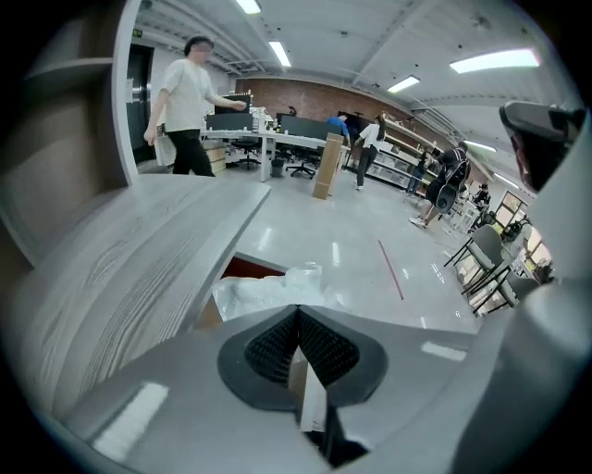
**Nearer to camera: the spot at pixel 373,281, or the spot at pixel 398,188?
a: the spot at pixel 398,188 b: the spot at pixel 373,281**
b

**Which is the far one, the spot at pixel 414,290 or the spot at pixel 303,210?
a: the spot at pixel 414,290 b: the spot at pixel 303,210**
b

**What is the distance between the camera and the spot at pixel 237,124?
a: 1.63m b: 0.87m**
a

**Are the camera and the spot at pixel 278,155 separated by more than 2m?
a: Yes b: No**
a

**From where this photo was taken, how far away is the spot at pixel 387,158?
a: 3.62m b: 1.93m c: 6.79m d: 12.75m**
a

